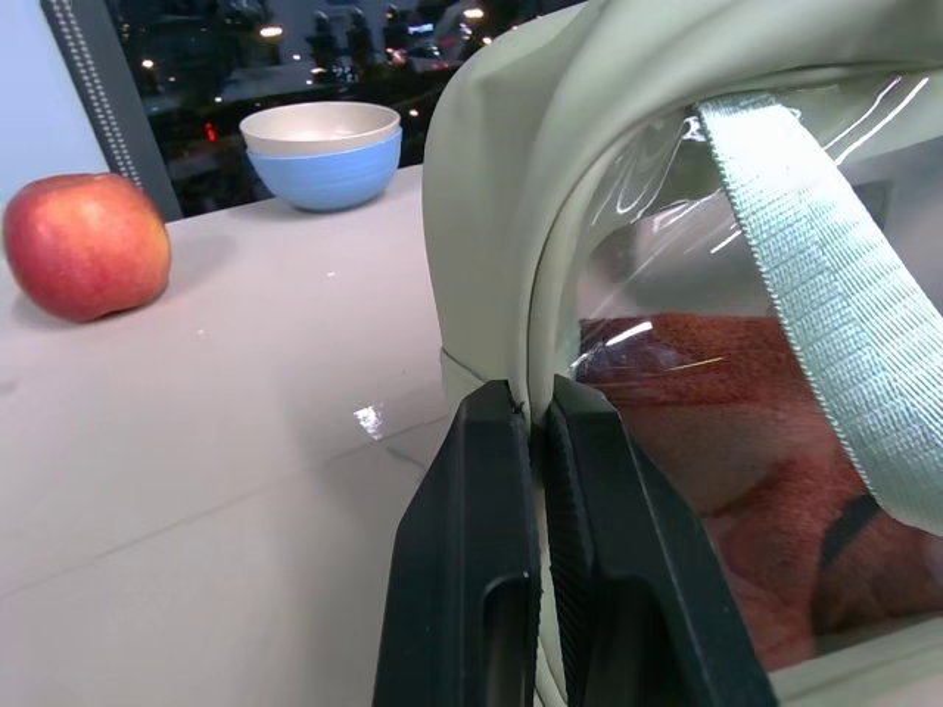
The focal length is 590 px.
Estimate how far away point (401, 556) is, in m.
0.065
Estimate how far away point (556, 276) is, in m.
0.084
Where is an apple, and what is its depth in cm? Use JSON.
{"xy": [86, 243], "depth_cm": 33.6}
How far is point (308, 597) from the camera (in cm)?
18.3
